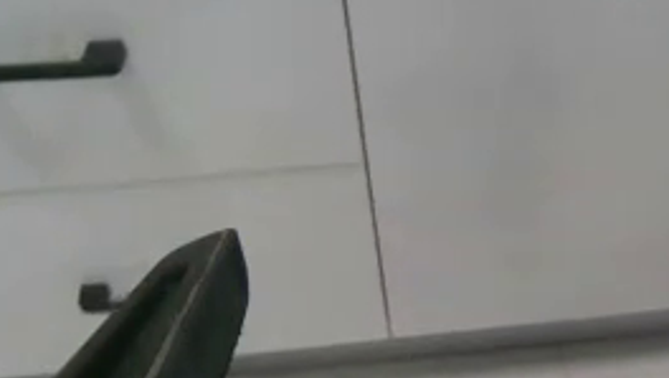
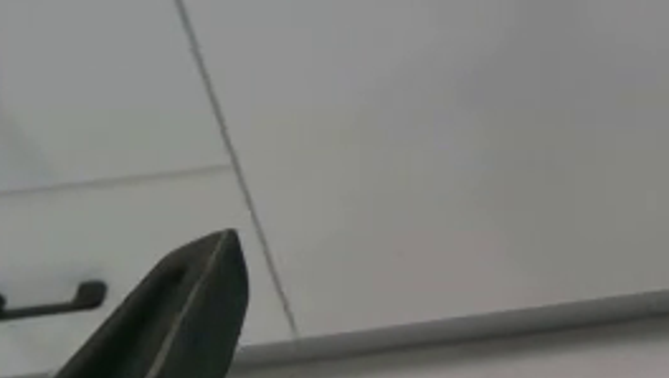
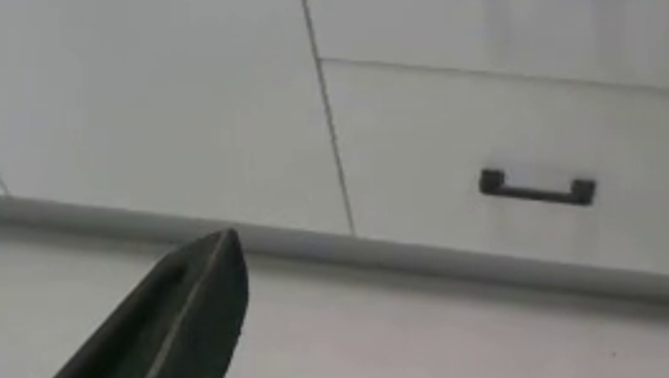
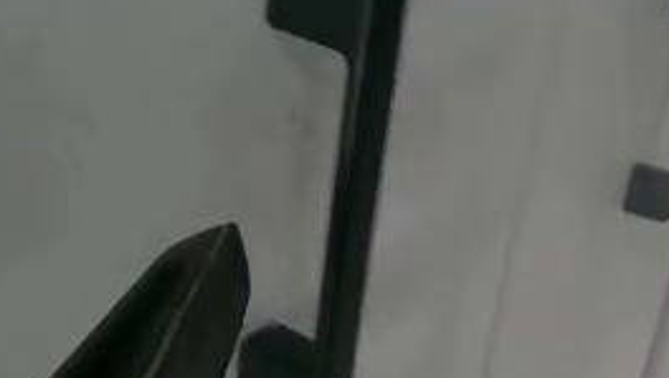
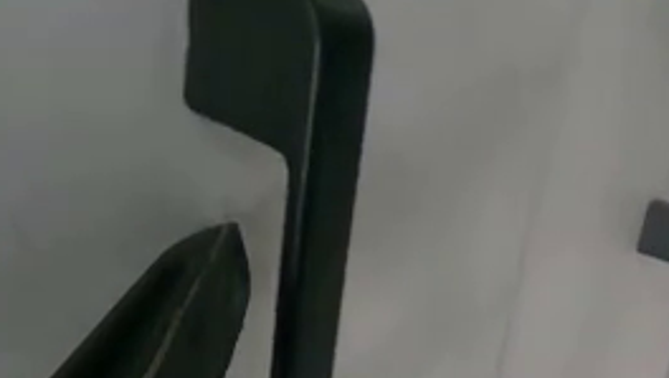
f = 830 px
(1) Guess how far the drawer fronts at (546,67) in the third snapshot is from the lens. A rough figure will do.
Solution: Approximately 65 cm.
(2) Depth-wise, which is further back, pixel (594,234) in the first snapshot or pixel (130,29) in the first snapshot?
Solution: Pixel (594,234) in the first snapshot.
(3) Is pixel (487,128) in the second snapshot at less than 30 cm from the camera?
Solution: No.
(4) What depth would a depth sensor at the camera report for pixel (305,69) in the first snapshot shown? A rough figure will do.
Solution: Approximately 55 cm.
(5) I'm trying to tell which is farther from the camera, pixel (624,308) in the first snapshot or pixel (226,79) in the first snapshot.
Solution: Pixel (624,308) in the first snapshot.
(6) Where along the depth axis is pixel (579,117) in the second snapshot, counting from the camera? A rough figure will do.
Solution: Approximately 60 cm.
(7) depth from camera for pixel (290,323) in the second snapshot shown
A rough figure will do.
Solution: Approximately 75 cm.
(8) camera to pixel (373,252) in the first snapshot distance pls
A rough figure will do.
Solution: Approximately 67 cm.
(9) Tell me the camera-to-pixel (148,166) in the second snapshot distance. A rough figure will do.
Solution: Approximately 63 cm.
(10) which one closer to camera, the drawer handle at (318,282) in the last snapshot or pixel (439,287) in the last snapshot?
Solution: The drawer handle at (318,282) in the last snapshot.
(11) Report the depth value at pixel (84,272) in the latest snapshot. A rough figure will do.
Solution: Approximately 12 cm.
